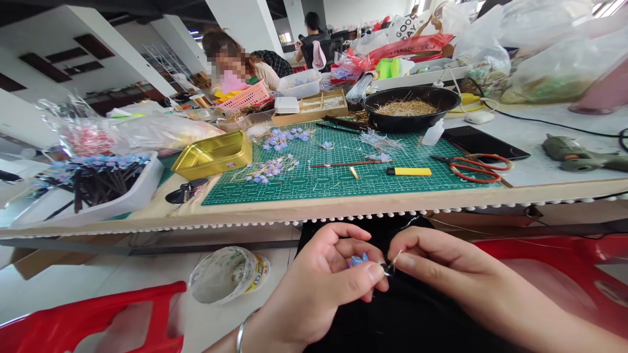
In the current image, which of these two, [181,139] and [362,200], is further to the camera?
[181,139]

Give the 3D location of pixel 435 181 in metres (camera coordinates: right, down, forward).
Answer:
(0.226, 0.011, 0.299)

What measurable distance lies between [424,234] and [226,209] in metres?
0.358

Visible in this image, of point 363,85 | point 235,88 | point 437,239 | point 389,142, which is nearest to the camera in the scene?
point 437,239

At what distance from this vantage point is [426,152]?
368 millimetres

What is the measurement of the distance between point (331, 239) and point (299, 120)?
0.588 m

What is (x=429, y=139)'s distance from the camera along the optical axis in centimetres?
37.6

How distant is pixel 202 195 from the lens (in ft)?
1.283

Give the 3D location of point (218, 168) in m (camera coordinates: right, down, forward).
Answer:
(-0.292, -0.035, 0.448)

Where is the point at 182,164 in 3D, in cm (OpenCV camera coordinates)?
(-42.0, -5.2, 47.2)

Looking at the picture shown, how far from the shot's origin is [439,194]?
0.280 meters

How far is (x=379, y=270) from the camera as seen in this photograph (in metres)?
0.123

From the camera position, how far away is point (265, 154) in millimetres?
477

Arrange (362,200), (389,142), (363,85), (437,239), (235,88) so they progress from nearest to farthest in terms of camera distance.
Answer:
(437,239) → (362,200) → (389,142) → (363,85) → (235,88)

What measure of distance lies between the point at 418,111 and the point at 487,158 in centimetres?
24.6

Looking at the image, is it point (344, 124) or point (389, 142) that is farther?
point (344, 124)

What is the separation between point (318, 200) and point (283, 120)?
19.28 inches

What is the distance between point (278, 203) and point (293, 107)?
475mm

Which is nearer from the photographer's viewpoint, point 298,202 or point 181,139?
point 298,202

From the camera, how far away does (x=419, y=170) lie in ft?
1.045

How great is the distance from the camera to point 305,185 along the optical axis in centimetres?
34.9

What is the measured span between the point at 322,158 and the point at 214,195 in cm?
29.5

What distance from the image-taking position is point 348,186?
0.325m
